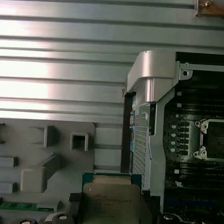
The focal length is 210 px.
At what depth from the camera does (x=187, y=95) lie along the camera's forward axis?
0.381 meters

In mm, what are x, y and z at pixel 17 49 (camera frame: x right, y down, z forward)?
(-183, -121, 394)

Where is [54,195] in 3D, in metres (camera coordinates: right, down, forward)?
(-0.106, 0.156, 0.374)

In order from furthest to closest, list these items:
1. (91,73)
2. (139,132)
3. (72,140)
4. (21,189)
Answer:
(91,73), (72,140), (139,132), (21,189)

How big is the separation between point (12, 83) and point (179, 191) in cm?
36.7

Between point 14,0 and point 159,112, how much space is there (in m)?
0.365

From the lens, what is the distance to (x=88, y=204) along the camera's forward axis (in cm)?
14.8

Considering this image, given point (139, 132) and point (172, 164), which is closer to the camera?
point (139, 132)

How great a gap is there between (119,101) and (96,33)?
0.138m

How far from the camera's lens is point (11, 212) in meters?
0.366

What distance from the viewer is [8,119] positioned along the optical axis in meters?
0.379

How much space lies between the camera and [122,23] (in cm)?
41.0

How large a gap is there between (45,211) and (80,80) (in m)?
0.243

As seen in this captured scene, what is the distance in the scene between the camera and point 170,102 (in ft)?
1.231

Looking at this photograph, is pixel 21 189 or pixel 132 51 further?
pixel 132 51

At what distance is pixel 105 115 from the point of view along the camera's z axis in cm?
39.6

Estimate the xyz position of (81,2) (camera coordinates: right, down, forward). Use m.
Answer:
(-0.060, -0.214, 0.408)

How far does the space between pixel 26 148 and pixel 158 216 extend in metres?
0.322

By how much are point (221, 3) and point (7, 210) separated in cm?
55.1

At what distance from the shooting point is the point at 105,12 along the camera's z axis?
409mm

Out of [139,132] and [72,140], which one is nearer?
[139,132]

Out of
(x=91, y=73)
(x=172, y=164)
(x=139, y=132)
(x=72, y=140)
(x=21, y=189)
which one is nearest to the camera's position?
(x=21, y=189)

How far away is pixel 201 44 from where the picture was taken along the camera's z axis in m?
0.417
